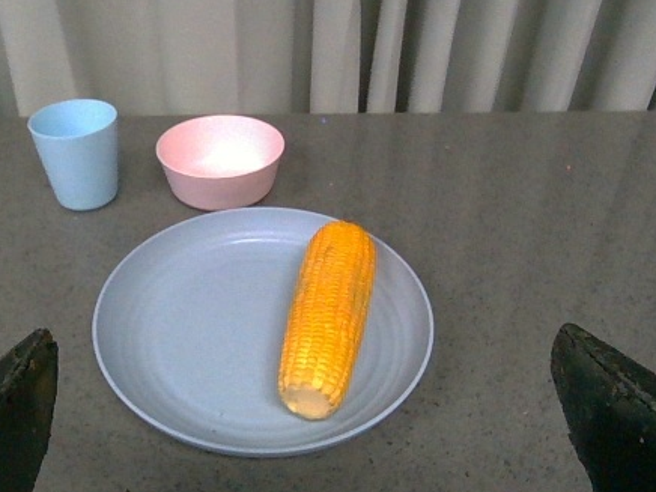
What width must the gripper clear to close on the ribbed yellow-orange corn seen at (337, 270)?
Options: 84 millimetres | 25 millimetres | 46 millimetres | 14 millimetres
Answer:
46 millimetres
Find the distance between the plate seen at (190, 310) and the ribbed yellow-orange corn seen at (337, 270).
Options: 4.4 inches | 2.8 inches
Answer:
4.4 inches
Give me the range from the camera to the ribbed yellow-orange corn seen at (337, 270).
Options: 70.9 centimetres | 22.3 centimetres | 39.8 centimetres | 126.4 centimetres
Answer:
39.8 centimetres
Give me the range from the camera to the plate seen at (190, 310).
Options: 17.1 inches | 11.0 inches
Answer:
17.1 inches
